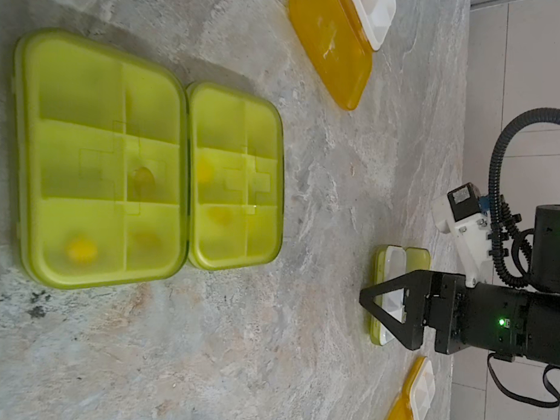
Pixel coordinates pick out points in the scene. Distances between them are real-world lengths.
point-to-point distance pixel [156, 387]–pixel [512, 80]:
63.3 centimetres
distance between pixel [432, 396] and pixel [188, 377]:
39.6 centimetres
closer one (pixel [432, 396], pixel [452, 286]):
pixel [452, 286]
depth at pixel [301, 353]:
31.6 centimetres
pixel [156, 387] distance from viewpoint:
22.9 centimetres
